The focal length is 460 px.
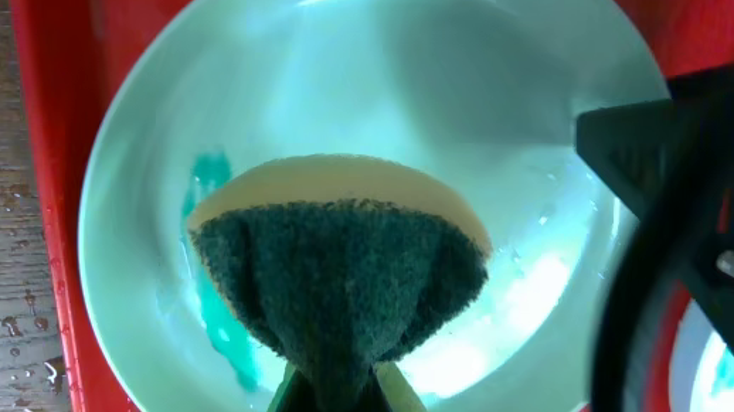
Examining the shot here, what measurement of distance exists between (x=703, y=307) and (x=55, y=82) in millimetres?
187

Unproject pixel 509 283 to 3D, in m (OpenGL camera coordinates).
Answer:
(0.055, -0.030, -0.180)

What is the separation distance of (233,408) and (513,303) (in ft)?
0.377

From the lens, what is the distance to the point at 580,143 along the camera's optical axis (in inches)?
6.25

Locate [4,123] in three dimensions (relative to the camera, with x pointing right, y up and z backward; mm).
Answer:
(-107, 24, -129)

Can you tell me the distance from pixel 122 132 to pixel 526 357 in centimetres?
17.1

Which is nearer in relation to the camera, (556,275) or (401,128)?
(401,128)

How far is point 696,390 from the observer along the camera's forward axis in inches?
7.89

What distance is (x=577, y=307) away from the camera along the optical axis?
0.187 m

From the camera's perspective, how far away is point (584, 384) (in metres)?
0.189

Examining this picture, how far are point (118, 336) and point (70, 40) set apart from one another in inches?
3.61

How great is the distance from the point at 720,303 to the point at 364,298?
97mm

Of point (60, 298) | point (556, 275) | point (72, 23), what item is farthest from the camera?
point (556, 275)

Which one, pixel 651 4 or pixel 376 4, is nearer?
pixel 376 4

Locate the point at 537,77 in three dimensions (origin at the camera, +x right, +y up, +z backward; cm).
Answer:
(5.7, 4.3, -15.8)

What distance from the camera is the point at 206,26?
130mm

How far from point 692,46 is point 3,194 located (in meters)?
0.235

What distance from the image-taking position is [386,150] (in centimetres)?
15.4

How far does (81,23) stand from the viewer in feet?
0.412

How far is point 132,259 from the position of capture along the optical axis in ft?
0.470

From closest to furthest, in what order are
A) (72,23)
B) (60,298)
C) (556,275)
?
1. (72,23)
2. (60,298)
3. (556,275)

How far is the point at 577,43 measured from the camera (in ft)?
0.504

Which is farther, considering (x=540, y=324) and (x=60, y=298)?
(x=540, y=324)
